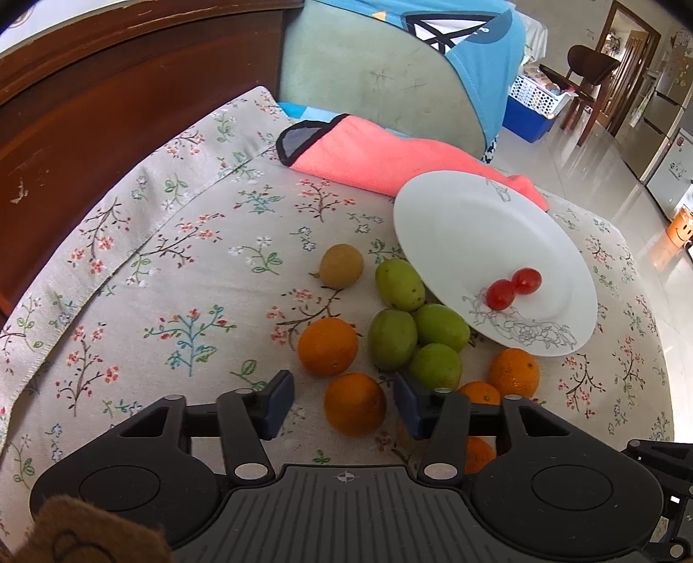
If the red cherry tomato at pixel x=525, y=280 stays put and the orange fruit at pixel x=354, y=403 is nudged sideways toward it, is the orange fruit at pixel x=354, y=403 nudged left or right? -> right
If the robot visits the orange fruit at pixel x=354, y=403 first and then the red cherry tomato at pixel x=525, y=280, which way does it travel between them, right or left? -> right
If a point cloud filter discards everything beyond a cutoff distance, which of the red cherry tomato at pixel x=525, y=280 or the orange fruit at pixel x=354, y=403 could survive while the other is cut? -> the orange fruit
